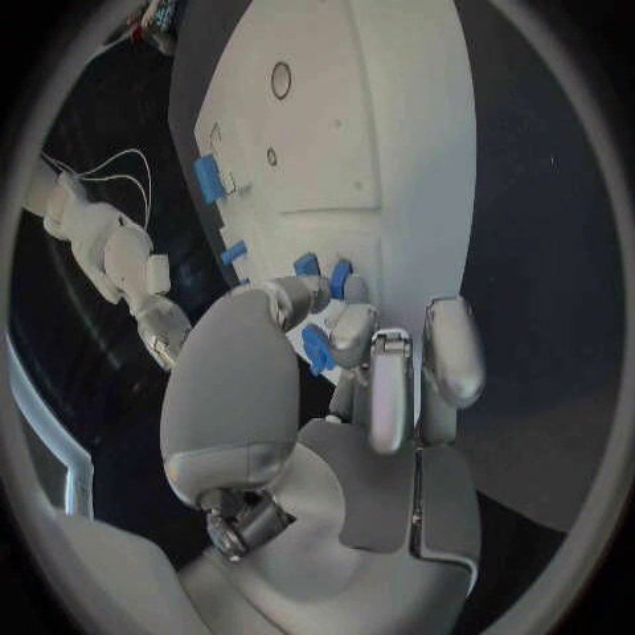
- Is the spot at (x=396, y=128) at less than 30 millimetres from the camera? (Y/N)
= N.
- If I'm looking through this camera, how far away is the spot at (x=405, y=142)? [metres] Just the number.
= 0.065
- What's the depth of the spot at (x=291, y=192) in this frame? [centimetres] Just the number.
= 12.9
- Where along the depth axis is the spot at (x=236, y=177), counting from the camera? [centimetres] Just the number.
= 16.1
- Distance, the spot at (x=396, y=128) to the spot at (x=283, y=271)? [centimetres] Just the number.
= 16.8
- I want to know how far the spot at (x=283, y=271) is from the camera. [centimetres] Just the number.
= 20.8
